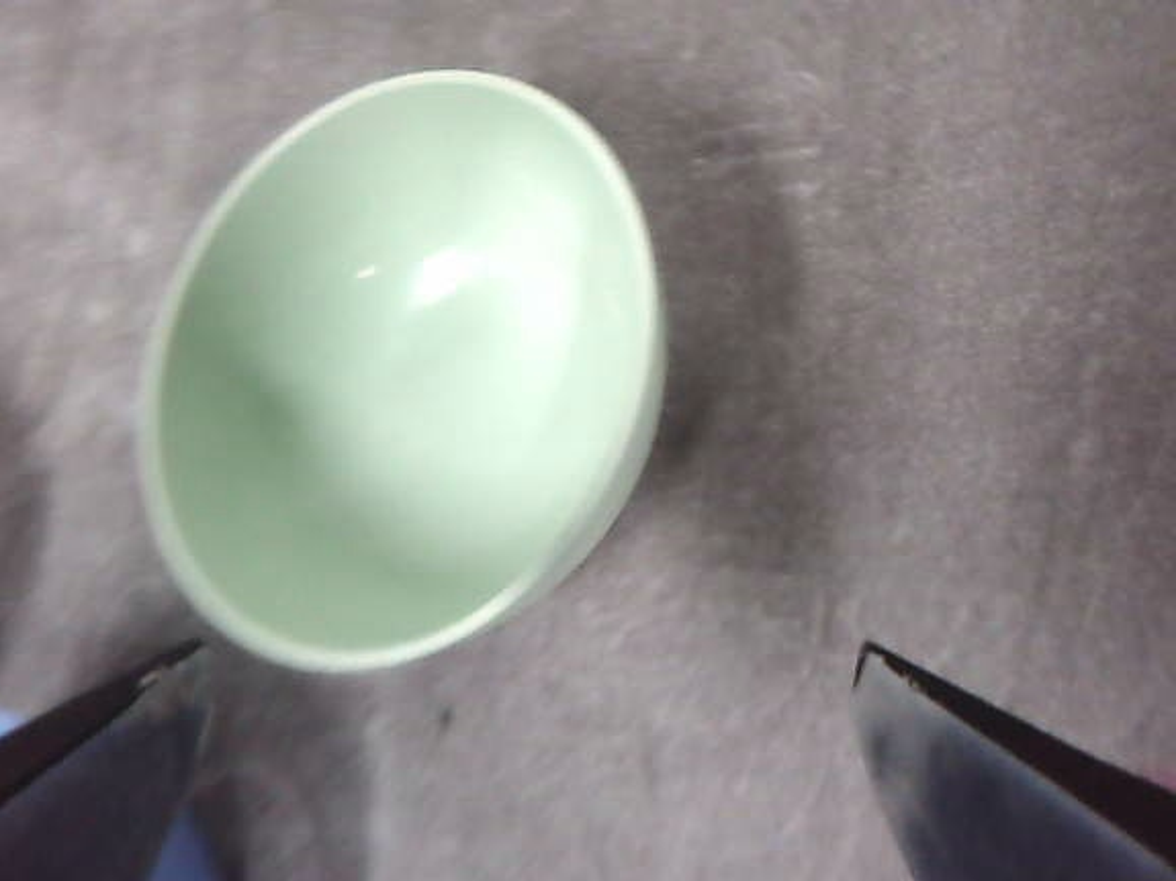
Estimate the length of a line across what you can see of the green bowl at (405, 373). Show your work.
True size ≈ 13.6 cm
Opposite edges: (402, 76), (402, 659)
Size in pixels = 659 − 76 = 583 px
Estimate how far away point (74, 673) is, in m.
0.306
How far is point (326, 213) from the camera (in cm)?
24.7
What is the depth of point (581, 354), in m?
0.235
